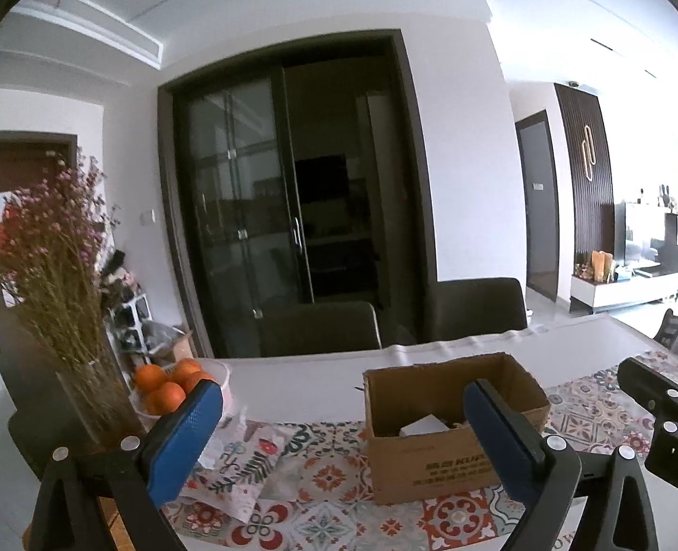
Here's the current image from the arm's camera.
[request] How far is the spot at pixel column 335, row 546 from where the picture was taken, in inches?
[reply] 10 in
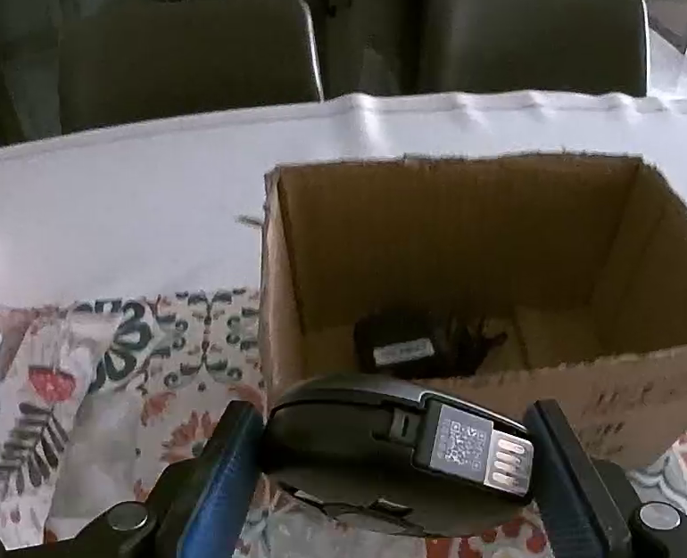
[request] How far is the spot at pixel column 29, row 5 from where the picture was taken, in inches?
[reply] 51 in
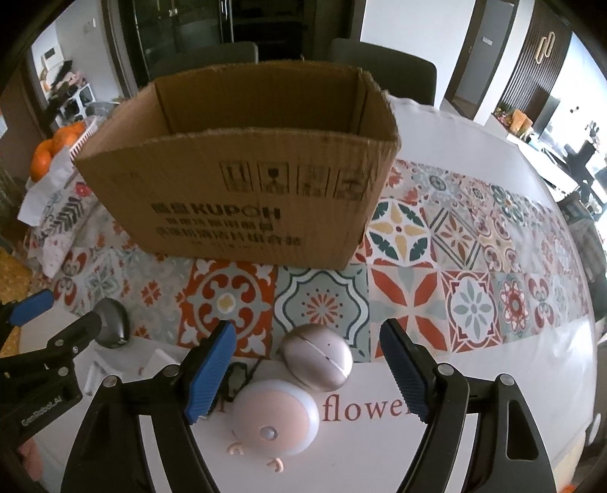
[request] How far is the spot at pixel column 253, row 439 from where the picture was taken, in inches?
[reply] 5 in
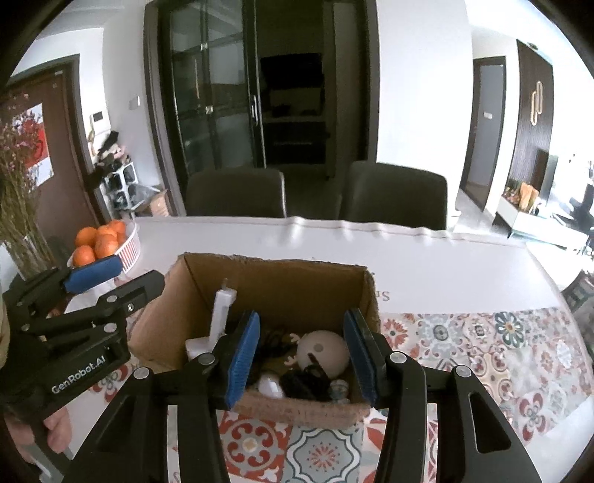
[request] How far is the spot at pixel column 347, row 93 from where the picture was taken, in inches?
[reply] 46 in
